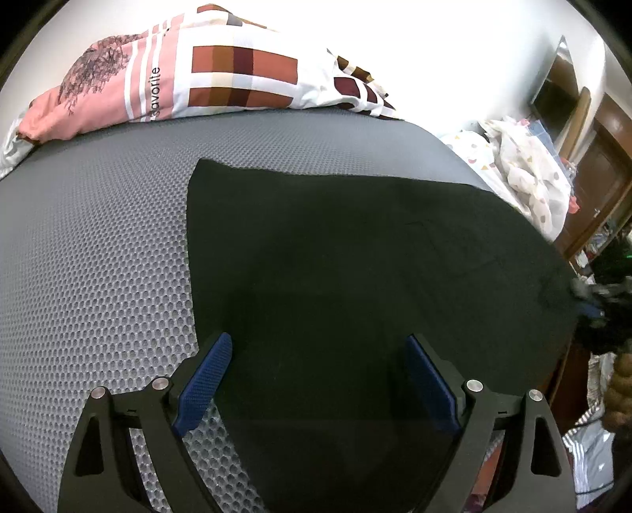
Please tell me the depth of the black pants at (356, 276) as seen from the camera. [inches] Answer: 5.9
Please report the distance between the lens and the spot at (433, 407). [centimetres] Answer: 7.3
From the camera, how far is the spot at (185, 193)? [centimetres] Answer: 18.3
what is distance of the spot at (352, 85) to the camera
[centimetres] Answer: 38.0
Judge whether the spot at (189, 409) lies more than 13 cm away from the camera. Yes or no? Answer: no
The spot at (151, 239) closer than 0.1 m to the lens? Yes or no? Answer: no
